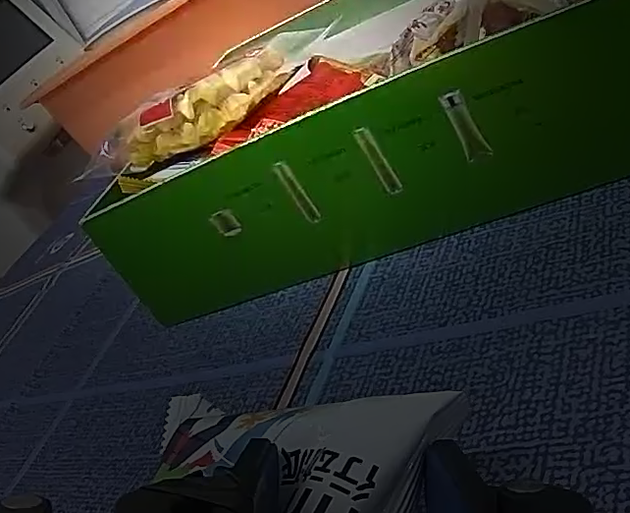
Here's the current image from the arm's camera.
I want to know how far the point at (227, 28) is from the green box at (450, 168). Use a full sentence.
The distance of the point at (227, 28) from the green box at (450, 168) is about 34.1 centimetres.
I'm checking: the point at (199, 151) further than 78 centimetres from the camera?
No.
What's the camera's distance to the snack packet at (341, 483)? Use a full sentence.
From the viewpoint of this photo, the snack packet at (341, 483) is 13.1 centimetres away.
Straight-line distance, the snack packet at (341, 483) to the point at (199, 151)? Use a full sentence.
The segment joining the snack packet at (341, 483) and the point at (199, 151) has a length of 24.1 centimetres.
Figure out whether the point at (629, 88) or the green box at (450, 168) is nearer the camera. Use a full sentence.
Comparing how far the green box at (450, 168) and the point at (629, 88) are from the camera, the nearer is the point at (629, 88).
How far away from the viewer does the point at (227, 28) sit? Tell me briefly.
The depth of the point at (227, 28) is 55.4 centimetres.
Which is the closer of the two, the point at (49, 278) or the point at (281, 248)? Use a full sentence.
Between the point at (49, 278) and the point at (281, 248), the one that comes first in depth is the point at (281, 248).
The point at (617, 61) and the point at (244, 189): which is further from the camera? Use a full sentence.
From the camera's viewpoint, the farther of the point at (617, 61) and the point at (244, 189) is the point at (244, 189).
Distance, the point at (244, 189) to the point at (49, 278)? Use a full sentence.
The point at (244, 189) and the point at (49, 278) sit about 32.7 centimetres from each other.
